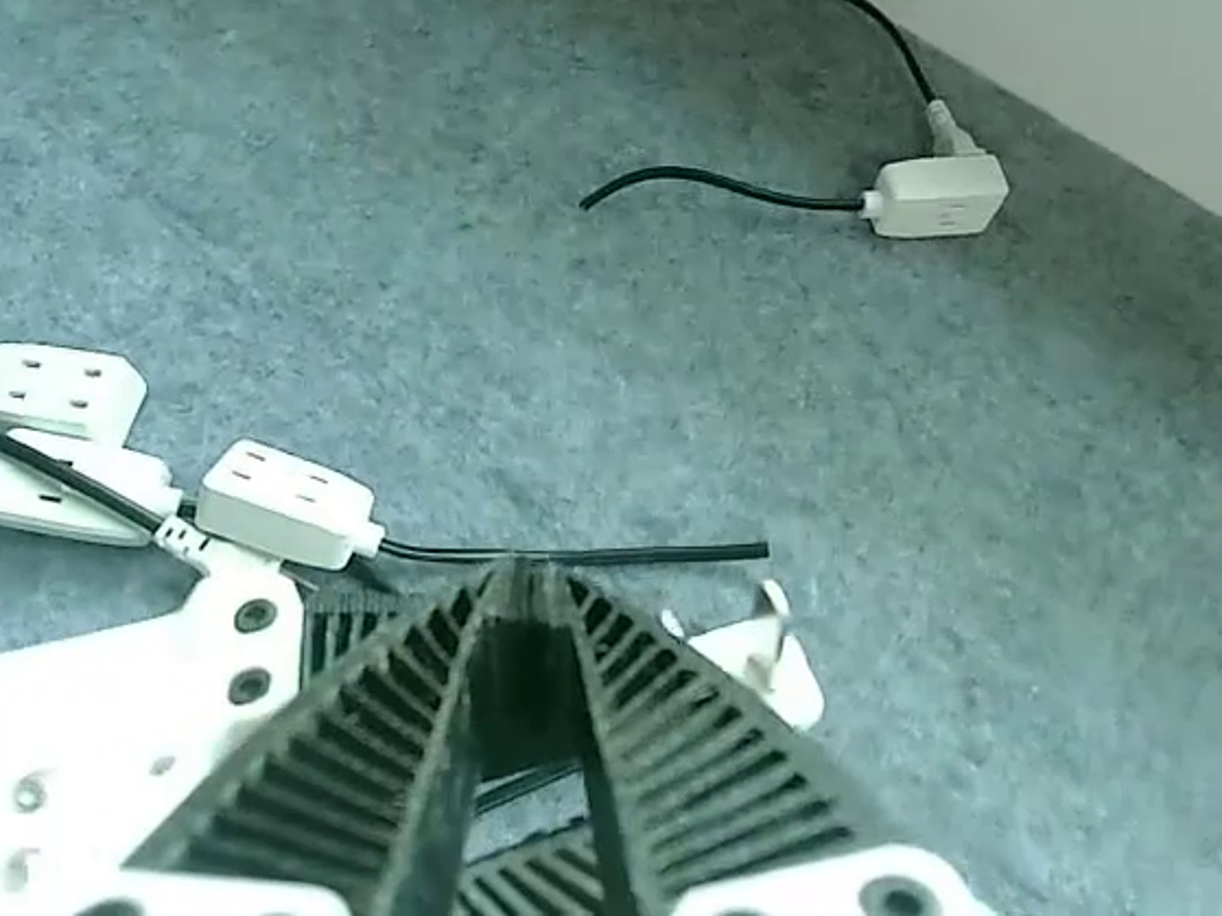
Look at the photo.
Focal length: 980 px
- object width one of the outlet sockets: 3.1 centimetres
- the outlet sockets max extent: 5.5 centimetres
